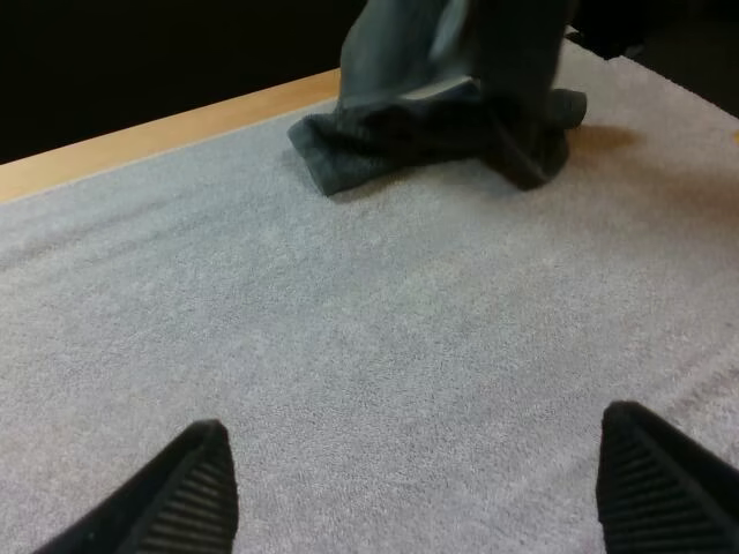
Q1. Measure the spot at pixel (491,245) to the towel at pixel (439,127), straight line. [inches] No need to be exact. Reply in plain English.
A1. Straight-line distance, the spot at pixel (491,245) to the towel at pixel (439,127): 4 inches.

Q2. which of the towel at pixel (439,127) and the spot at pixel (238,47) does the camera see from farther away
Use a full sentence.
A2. Ranking the towel at pixel (439,127) and the spot at pixel (238,47) by depth, the farther comes out as the spot at pixel (238,47).

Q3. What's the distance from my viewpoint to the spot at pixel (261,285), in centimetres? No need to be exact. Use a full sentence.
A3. In camera coordinates, the spot at pixel (261,285) has a depth of 52 centimetres.

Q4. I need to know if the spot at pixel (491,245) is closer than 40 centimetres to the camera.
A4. no

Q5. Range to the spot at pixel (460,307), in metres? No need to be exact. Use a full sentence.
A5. The spot at pixel (460,307) has a depth from the camera of 0.51 metres.

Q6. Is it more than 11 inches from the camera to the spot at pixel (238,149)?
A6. yes

